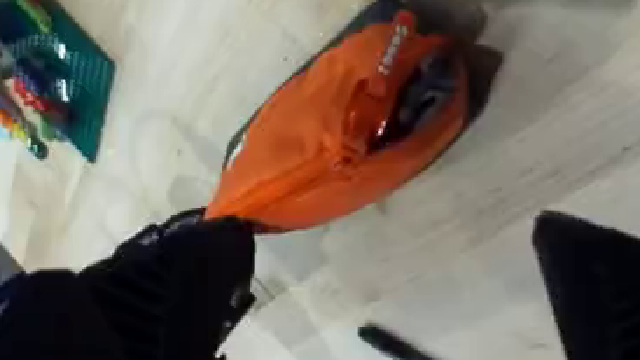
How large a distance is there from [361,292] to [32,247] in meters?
0.658

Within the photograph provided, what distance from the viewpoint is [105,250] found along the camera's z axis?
0.779 m

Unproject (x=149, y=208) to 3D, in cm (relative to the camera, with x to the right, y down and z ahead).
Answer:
(-16.5, 2.8, 64.6)

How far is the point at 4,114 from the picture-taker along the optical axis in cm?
55.6

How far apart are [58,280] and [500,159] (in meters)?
0.242

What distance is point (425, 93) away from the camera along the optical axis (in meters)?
0.283

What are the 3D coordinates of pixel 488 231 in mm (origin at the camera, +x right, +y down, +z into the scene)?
(98, 30, 364)

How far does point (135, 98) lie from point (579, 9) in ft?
1.271

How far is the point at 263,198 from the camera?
0.315m

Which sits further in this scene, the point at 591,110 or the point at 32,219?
the point at 32,219

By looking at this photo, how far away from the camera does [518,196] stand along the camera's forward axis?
0.337 metres

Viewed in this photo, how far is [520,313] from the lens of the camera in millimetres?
383

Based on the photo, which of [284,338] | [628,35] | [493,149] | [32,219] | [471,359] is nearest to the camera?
[628,35]

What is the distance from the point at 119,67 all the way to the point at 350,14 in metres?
0.262

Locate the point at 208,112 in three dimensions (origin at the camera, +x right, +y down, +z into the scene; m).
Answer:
(-0.082, -0.050, 0.487)

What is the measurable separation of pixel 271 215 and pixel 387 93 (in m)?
0.098

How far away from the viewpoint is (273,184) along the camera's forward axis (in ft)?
1.004

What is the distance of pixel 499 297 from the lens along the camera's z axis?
38.7cm

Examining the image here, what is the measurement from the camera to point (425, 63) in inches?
11.02

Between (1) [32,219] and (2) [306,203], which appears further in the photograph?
(1) [32,219]

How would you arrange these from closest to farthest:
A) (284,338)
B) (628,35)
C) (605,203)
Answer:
1. (628,35)
2. (605,203)
3. (284,338)

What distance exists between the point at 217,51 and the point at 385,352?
25.3cm

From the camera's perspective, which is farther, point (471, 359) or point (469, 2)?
point (471, 359)
